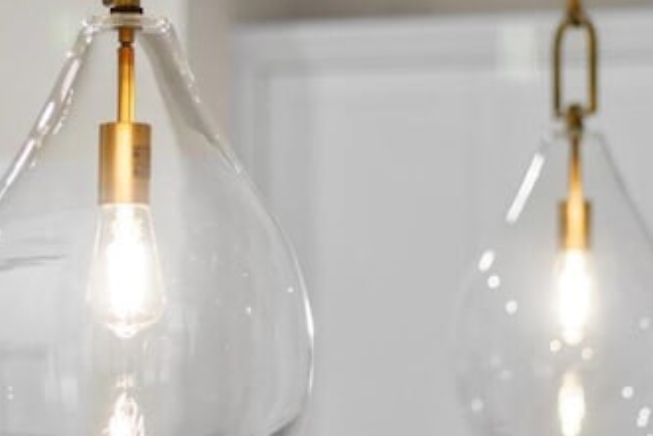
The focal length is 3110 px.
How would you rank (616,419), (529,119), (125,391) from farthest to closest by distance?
(529,119) > (616,419) > (125,391)

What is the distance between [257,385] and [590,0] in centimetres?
427

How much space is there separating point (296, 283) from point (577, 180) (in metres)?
1.53

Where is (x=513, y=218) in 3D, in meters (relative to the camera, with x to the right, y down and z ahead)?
(0.21, 0.00, 3.53)

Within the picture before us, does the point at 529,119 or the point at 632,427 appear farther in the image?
the point at 529,119

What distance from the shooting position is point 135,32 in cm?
197

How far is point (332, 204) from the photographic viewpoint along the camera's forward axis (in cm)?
582

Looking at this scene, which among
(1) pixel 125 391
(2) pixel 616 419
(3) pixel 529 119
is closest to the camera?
(1) pixel 125 391

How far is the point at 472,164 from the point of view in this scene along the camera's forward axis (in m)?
5.71

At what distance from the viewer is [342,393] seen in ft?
19.0

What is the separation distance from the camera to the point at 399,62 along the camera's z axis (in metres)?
5.78

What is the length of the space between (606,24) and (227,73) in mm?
727

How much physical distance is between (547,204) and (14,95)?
2.32 metres

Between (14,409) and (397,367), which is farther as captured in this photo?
(397,367)

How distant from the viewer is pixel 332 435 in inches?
228

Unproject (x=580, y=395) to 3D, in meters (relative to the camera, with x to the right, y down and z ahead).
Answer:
(0.28, 0.19, 3.39)

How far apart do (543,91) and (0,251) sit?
3854mm

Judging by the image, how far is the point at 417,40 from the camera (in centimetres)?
575

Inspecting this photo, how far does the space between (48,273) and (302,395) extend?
0.19m

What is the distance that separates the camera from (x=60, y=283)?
183 centimetres

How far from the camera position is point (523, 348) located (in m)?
3.43

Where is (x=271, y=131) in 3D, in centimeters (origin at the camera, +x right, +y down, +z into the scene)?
(-10, -16, 586)

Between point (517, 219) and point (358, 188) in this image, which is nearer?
point (517, 219)
